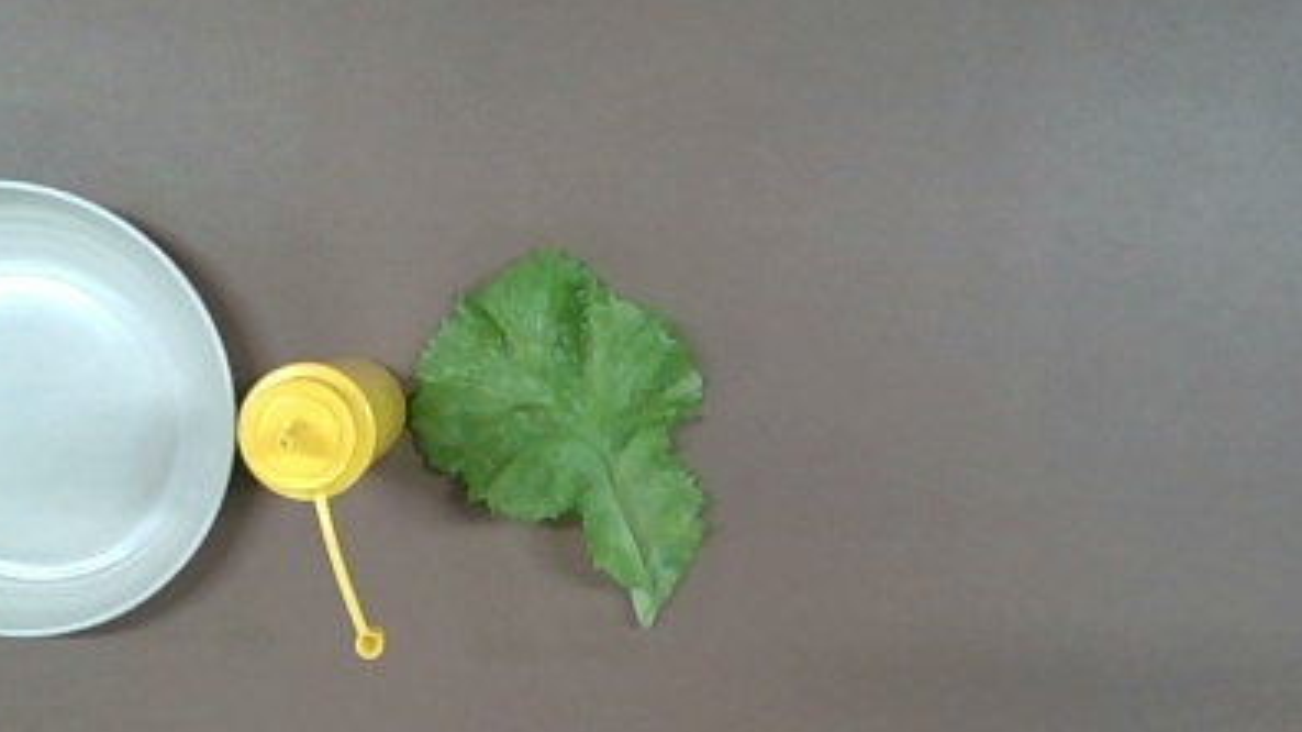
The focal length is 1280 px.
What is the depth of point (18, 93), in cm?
55.3
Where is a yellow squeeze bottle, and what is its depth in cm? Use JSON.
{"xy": [321, 423], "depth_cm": 42.9}
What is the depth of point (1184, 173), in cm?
56.5
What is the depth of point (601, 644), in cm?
60.2
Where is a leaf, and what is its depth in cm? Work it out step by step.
Position in the image: (555, 397)
Opposite edges: (448, 321), (703, 508)
Size in the image = sqrt((703 - 448)**2 + (508 - 321)**2) = 316 px
Real size ~ 14.2 cm
Depth = focal length * real size / size in the image = 1280 * 14.2 / 316 = 57.5 cm
